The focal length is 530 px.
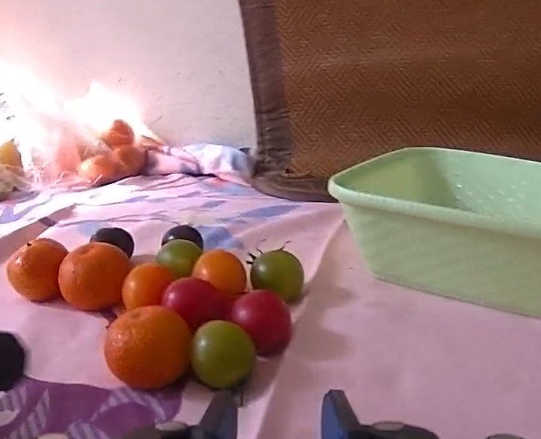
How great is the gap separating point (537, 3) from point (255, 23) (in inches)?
10.95

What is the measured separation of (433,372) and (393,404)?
29 mm

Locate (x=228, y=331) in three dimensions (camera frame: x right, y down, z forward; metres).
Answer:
(-0.017, 0.044, 0.209)

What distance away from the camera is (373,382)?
0.209 m

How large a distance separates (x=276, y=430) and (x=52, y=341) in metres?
0.128

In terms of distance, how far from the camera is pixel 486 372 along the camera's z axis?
0.210 m

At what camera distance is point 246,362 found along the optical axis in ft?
0.674

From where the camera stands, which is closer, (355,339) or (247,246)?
(355,339)

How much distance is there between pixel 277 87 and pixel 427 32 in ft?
0.525

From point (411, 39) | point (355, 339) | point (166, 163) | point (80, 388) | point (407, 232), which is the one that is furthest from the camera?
point (166, 163)

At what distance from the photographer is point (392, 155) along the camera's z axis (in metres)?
0.382

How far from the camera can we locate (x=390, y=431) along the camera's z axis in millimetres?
97

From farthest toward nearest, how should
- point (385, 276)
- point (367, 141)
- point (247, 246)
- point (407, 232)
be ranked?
point (367, 141) → point (247, 246) → point (385, 276) → point (407, 232)

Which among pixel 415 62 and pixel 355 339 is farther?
pixel 415 62

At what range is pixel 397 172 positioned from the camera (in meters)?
0.382

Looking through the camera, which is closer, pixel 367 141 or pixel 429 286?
pixel 429 286

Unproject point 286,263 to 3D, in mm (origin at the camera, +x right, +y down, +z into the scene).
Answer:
(8, 22, 273)

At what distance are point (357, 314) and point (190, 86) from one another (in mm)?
392

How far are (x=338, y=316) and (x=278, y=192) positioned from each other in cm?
23.7

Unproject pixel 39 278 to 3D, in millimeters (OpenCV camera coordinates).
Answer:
(-128, 31, 277)

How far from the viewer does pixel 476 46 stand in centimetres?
45.7

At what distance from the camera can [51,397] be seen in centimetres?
20.4

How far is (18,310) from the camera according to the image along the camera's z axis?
27.5cm
